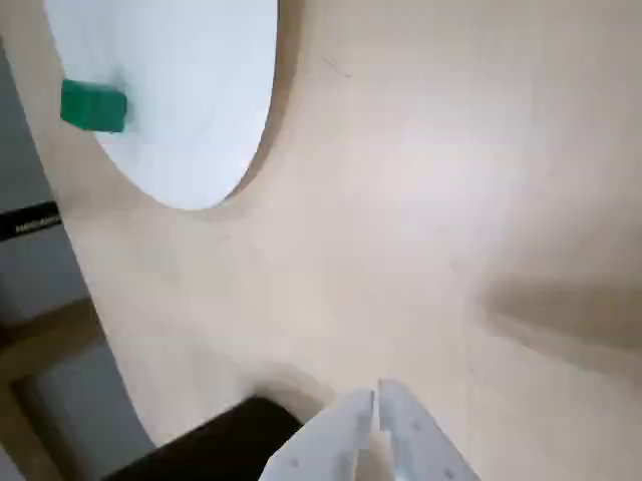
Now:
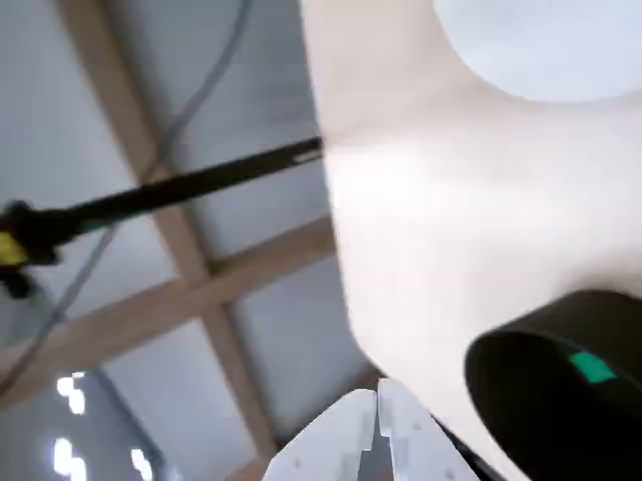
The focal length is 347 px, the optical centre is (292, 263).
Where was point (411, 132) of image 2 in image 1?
[103, 208]
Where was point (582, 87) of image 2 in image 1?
[195, 179]
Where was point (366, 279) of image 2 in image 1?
[121, 363]
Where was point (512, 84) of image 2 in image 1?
[147, 170]
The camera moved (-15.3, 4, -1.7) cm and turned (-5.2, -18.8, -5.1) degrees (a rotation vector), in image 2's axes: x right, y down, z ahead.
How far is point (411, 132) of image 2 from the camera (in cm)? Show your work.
In image 1: (103, 208)
Lens distortion: small
Without the rotation = (103, 208) rotated by (5.2, 18.8, 5.1) degrees = (236, 172)
Parallax in x = 236 - 411 = -175 px
Pixels from centre = 236 - 292 = -56 px
Depth = (focal length · move right - pixels from centre · move ahead) / parallax = (347 · (-15.3) - (-56) · (-1.7)) / (-175) = (-5309.1 - 95.2) / (-175) = -5404.3 / (-175) = 30.9 cm
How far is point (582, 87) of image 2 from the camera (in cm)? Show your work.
In image 1: (195, 179)
Lens distortion: small
Without the rotation = (195, 179) rotated by (5.2, 18.8, 5.1) degrees = (319, 145)
Parallax in x = 319 - 582 = -263 px
Pixels from centre = 319 - 292 = 27 px
Depth = (focal length · move right - pixels from centre · move ahead) / parallax = (347 · (-15.3) - 27 · (-1.7)) / (-263) = (-5309.1 - (-45.9)) / (-263) = -5263.2 / (-263) = 20.0 cm
